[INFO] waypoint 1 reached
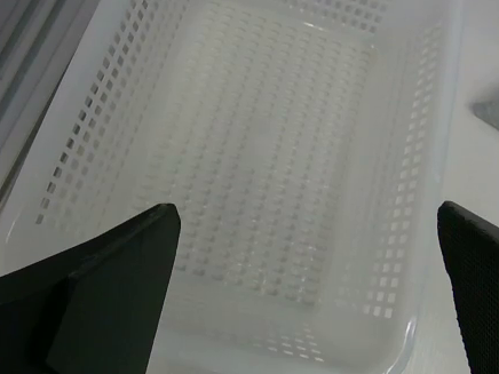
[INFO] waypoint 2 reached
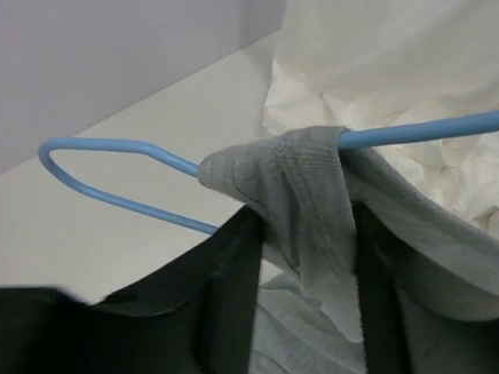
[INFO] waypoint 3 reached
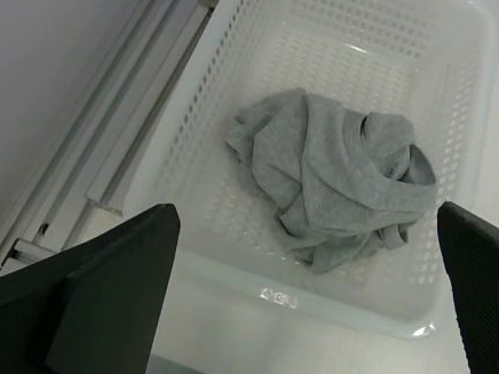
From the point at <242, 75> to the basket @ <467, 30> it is 243 millimeters.
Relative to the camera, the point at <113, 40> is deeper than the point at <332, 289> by 75 millimeters.
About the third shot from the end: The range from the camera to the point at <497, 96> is 442 millimeters.
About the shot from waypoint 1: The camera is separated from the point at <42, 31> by 419 millimeters.
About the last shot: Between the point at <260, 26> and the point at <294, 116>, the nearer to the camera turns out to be the point at <294, 116>.
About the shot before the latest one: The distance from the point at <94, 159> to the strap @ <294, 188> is 586 millimeters.
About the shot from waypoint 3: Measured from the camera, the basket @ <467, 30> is 431 millimeters away.
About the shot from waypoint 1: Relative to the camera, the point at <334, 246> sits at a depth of 390 millimeters.
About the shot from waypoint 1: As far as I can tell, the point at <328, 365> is 281 millimeters from the camera.
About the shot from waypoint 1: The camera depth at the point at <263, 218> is 394 millimeters.
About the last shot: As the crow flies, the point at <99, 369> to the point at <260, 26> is 444 millimeters.
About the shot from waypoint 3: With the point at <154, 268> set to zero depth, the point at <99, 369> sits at -31 millimeters.
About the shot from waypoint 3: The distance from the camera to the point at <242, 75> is 483 millimeters.
